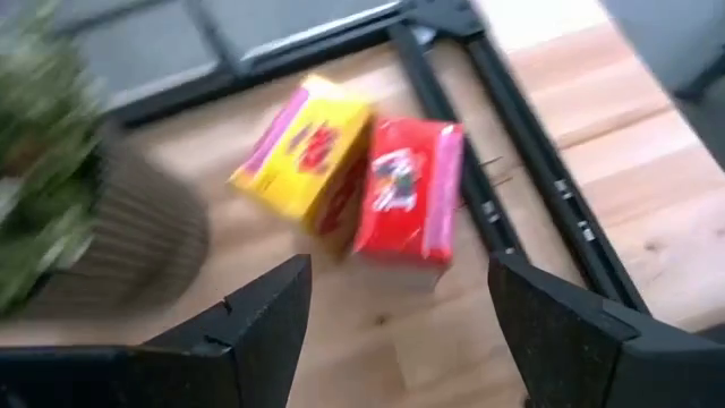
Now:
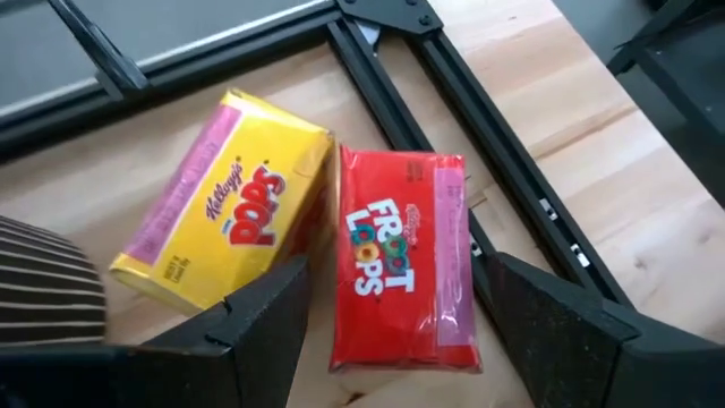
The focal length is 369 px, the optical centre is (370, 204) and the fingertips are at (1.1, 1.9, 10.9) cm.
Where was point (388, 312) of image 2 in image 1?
[393, 222]
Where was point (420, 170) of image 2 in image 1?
[429, 132]
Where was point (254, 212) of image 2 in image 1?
[315, 154]
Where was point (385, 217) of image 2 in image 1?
[400, 161]
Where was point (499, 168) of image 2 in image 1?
[524, 151]
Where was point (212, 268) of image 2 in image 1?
[287, 185]
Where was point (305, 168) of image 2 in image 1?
[350, 130]
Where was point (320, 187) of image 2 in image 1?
[361, 145]
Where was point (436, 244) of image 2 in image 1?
[432, 181]
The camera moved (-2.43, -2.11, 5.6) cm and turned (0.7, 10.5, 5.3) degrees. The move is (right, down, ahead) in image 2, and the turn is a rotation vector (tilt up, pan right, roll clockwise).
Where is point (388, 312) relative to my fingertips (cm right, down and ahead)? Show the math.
In image 1: (393, 222)
Lens distortion: small
Without the rotation = (393, 222) rotated by (-0.7, -10.5, -5.3) degrees = (327, 228)
Parallax in y = 228 - 312 = -84 px
Pixels from centre = 228 - 204 = 24 px
Depth = (focal length * move down - pixels from centre * move ahead) / parallax = (369 * (-2.11) - 24 * 5.6) / (-84) = (-778.59 - 134.4) / (-84) = -912.99 / (-84) = 10.9 cm
Right of the camera = (x - centre x) * depth / focal length = (388 - 370) * 10.9 / 369 = 0.5 cm
Down from the camera = (y - centre y) * depth / focal length = (312 - 204) * 10.9 / 369 = 3.2 cm
Offset = (right, down, depth) - fingertips = (0.5, 3.2, 10.9) - (1.1, 1.9, 10.9) = (-0.6, 1.3, 0.0) cm
Between the fingers? maybe
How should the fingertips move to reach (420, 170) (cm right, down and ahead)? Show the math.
In image 1: (429, 132)
Lens distortion: small
Without the rotation = (429, 132) rotated by (-0.7, -10.5, -5.3) degrees = (354, 135)
Parallax in x = 354 - 420 = -66 px
Pixels from centre = 354 - 370 = -16 px
Depth = (focal length * move right - pixels from centre * move ahead) / parallax = (369 * (-2.43) - (-16) * 5.6) / (-66) = (-896.67 - (-89.6)) / (-66) = -807.07 / (-66) = 12.2 cm
Right of the camera = (x - centre x) * depth / focal length = (420 - 370) * 12.2 / 369 = 1.7 cm
Down from the camera = (y - centre y) * depth / focal length = (170 - 204) * 12.2 / 369 = -1.1 cm
Offset = (right, down, depth) - fingertips = (1.7, -1.1, 12.2) - (1.1, 1.9, 10.9) = (0.6, -3.0, 1.3) cm
Between the fingers? no
